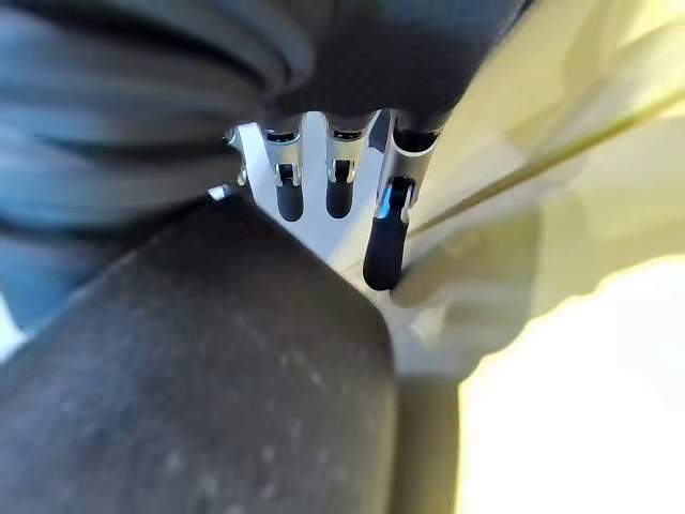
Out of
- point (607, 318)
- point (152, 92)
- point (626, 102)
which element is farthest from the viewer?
point (626, 102)

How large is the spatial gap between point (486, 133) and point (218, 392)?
171 millimetres

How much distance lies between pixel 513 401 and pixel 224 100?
0.092 m

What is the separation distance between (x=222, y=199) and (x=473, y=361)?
0.276 feet

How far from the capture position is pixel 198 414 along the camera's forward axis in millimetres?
53

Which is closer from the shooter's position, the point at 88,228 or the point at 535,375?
the point at 88,228

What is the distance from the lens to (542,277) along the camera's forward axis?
0.317ft

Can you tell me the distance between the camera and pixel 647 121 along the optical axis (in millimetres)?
93

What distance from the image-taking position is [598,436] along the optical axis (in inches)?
2.62

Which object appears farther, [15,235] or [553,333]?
[553,333]

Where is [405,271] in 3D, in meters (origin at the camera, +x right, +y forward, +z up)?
(0.038, 0.161, 0.001)

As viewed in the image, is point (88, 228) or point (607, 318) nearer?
point (88, 228)

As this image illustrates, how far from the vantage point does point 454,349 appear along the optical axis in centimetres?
11.0

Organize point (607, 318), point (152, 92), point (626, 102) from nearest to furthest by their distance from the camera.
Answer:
1. point (152, 92)
2. point (607, 318)
3. point (626, 102)

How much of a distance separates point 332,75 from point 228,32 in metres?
0.028

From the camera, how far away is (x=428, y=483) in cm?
9.0

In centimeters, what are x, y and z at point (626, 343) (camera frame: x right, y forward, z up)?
(6.3, 7.1, -1.5)

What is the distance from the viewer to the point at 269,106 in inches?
2.91

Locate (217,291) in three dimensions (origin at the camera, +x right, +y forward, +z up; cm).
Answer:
(-2.1, 6.5, -0.4)

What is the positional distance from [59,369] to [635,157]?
0.135 metres

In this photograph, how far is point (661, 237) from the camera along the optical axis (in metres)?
0.075

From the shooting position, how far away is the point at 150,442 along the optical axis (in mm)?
48

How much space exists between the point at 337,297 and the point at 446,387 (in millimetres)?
48
